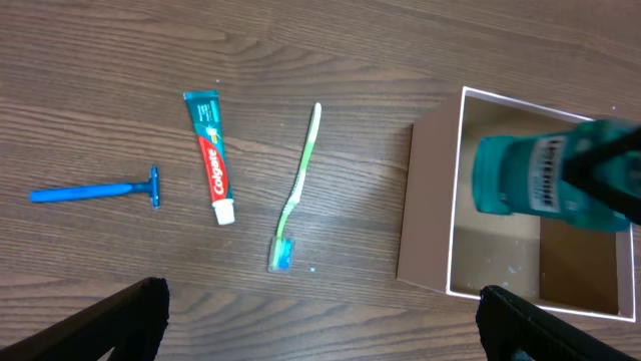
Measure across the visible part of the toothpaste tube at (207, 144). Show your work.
True size ≈ 14.2 cm
Opposite edges: (200, 91), (219, 223)
Size in the image = √((219 - 200)² + (223 - 91)²) = 133 px
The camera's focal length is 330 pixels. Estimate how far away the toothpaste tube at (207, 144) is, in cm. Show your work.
Depth = focal length × true size / size in the image = 330 × 14.2 / 133 = 35.2 cm
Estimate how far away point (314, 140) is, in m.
0.370
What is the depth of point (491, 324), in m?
0.088
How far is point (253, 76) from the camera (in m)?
0.370
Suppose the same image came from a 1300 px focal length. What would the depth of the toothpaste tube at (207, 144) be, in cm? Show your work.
Depth = focal length × true size / size in the image = 1300 × 14.2 / 133 = 138.8 cm
